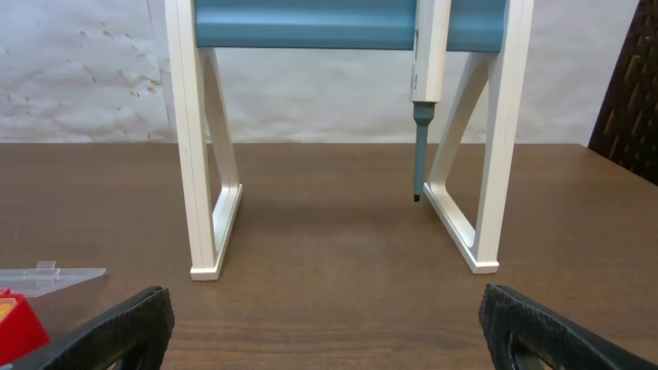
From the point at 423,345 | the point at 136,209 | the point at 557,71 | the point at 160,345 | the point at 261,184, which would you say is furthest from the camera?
the point at 557,71

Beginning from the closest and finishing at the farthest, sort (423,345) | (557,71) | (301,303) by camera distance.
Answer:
(423,345)
(301,303)
(557,71)

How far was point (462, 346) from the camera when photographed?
0.918ft

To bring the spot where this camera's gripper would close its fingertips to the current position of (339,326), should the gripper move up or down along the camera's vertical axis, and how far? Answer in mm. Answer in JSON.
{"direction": "down", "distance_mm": 91}

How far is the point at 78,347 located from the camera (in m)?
0.065

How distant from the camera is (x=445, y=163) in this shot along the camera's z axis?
1.454ft

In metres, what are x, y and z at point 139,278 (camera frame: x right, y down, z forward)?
(-0.188, 0.091, 0.336)

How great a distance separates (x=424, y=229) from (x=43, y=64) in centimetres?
64.7

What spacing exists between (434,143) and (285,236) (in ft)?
1.251

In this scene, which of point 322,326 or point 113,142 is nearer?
point 322,326

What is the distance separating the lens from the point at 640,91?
0.663 m

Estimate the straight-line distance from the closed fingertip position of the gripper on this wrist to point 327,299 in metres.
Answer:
0.233

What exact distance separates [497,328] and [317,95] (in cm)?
54.9

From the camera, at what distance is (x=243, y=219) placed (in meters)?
0.427

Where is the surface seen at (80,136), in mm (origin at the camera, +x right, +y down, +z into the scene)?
(-445, -93, 603)

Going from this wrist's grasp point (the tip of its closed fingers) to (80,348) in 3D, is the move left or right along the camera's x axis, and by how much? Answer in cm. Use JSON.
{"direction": "left", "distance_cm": 4.9}

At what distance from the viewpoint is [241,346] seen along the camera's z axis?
0.904 feet

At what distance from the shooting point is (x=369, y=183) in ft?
1.678

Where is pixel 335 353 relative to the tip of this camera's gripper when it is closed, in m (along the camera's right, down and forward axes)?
(0.007, 0.104, 0.173)

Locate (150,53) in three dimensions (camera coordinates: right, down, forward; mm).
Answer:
(-288, -218, 547)

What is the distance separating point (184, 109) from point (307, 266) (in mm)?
195

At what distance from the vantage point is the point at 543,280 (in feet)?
1.144

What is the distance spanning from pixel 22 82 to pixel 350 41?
594 millimetres

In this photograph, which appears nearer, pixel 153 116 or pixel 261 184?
pixel 261 184

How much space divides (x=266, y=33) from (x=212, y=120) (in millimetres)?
137

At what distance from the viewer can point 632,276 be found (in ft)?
1.170

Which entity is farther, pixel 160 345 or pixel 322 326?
pixel 322 326
